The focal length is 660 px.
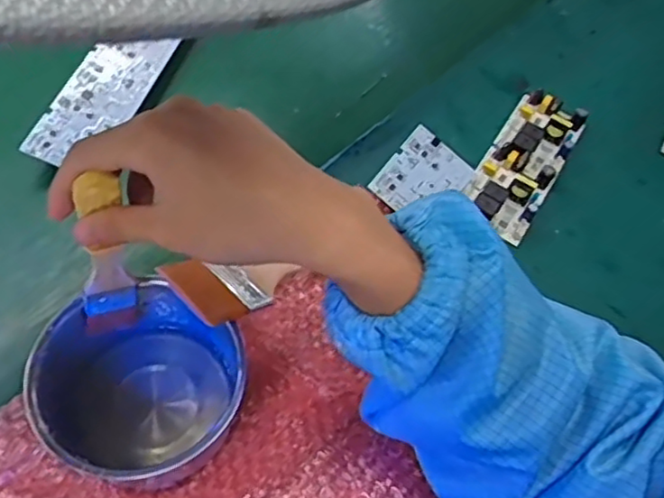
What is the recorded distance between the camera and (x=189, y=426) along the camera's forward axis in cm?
43.3

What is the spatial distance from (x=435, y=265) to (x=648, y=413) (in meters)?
0.151

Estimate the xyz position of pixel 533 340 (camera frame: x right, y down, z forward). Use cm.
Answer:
(10.7, 4.9, 35.0)

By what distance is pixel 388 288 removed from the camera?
30.8 cm

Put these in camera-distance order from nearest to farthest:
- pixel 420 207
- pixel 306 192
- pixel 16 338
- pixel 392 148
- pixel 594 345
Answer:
pixel 306 192 < pixel 420 207 < pixel 594 345 < pixel 16 338 < pixel 392 148

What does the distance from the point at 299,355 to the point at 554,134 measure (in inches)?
12.71

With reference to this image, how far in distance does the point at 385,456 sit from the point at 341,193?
21.1 cm

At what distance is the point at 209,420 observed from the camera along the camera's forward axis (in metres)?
0.435

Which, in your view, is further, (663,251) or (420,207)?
(663,251)

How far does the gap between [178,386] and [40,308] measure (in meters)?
0.125

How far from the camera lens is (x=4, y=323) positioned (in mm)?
476

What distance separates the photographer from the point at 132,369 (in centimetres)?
43.5

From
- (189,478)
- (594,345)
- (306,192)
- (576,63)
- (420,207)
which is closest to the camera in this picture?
(306,192)

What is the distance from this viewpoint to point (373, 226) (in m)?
0.310

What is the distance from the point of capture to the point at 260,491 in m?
0.414

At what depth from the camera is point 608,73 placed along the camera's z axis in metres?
0.704

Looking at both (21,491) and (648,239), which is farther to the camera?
(648,239)

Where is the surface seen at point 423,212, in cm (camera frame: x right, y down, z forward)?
(4.6, -1.8, 33.0)

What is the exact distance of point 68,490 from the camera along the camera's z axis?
1.315ft

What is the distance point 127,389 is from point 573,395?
27.4cm

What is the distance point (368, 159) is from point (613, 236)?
0.218 metres

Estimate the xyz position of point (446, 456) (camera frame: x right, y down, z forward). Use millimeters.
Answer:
(64, 116, 369)

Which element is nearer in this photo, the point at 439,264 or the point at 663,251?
the point at 439,264
